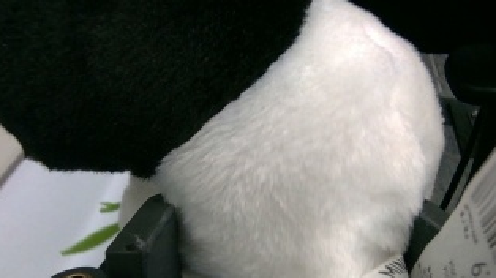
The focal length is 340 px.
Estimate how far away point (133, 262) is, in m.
0.071
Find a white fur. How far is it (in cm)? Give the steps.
Position in the image: (294, 184)
Opposite edges: (158, 168), (419, 208)
Span in the image = √((419 − 158)² + (208 − 168)²) = 264 px
Real span ≈ 6.9 cm
Depth = focal length × real span ÷ span in the image = 340 × 6.9 ÷ 264 = 8.9 cm
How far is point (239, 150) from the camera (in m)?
0.087
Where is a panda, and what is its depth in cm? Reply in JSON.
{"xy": [258, 103], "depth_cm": 9.2}
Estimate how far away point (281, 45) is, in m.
0.085
